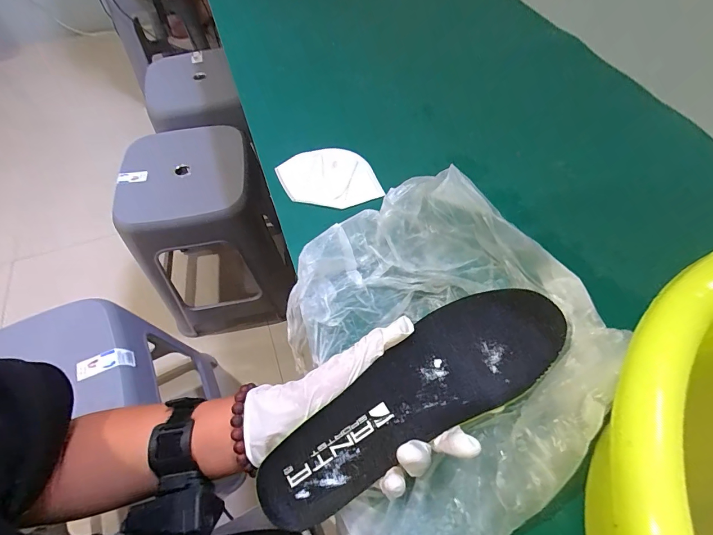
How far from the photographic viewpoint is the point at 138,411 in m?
0.335

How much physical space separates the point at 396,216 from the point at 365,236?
39 millimetres

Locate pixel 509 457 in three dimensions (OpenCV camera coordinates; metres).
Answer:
(0.114, 0.142, 0.276)

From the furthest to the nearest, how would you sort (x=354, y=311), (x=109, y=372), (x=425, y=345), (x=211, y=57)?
(x=211, y=57), (x=109, y=372), (x=354, y=311), (x=425, y=345)

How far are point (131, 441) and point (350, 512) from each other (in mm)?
195

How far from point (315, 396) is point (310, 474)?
5.6 cm

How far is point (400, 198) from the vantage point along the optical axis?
38.3cm

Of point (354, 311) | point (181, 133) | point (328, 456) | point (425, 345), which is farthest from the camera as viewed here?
point (181, 133)

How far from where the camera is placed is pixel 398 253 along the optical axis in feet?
1.266

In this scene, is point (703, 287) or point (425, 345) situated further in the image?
point (425, 345)

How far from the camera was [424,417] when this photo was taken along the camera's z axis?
0.288 meters

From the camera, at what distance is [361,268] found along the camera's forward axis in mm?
395

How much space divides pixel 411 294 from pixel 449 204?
0.105 metres

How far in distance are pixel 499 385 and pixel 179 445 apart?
0.265 meters

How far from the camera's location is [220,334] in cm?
114.0

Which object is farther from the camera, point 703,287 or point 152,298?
point 152,298

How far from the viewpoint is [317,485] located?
0.276 m

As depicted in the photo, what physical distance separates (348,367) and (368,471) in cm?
7.7

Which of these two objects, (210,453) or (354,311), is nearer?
(210,453)

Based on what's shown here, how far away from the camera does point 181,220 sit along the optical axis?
79.0 cm

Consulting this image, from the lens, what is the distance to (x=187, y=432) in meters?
0.307

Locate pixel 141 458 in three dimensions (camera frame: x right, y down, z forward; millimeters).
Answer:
(-179, 159, 307)

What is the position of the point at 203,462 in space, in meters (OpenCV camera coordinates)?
(-0.123, 0.156, 0.296)
